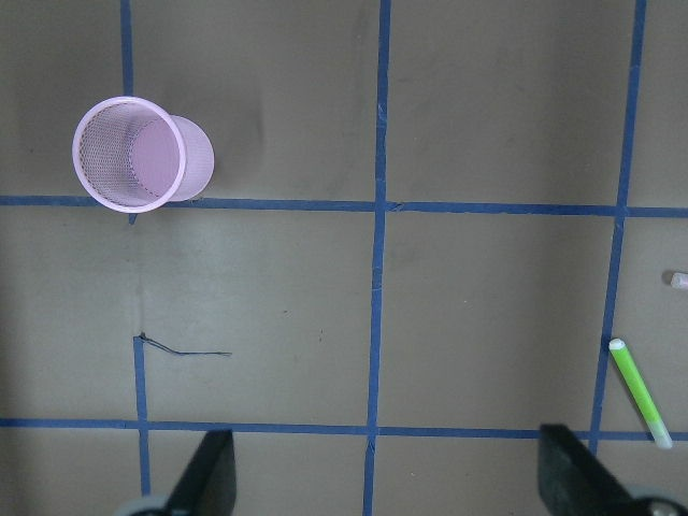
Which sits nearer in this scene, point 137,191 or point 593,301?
point 137,191

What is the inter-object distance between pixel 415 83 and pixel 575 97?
15.4cm

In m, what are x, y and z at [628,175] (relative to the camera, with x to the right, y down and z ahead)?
(0.277, -0.081, 0.489)

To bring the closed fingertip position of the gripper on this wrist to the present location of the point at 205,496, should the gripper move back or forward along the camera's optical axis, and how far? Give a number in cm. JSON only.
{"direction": "back", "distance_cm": 4.4}

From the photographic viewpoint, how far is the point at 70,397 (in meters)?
0.532

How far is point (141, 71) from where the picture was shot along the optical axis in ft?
1.567

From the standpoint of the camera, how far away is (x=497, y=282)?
0.508 m

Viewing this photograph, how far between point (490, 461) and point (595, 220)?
0.906 ft

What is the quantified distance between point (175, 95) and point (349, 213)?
7.97 inches

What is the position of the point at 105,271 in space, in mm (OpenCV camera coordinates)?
(-245, 14, 509)

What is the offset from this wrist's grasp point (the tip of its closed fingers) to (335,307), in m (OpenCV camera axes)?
(-0.022, -0.006, 0.353)

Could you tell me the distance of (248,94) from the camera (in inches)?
18.89

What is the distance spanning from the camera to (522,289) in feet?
1.669

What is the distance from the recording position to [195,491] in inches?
4.41

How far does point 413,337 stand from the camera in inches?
20.39

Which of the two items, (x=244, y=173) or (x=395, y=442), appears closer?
(x=244, y=173)

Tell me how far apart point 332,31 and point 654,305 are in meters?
0.421

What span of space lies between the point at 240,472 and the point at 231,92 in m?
0.397

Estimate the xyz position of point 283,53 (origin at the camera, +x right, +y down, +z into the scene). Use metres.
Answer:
(-0.060, -0.194, 0.473)

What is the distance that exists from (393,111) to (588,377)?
341 mm

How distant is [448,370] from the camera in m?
0.523

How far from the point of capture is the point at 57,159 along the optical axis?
0.492 m

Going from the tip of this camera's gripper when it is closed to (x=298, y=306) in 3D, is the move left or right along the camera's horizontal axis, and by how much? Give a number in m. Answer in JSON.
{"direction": "left", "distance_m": 0.061}

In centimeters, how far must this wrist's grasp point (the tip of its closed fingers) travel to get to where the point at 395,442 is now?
40.4

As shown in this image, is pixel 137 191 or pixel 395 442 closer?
pixel 137 191
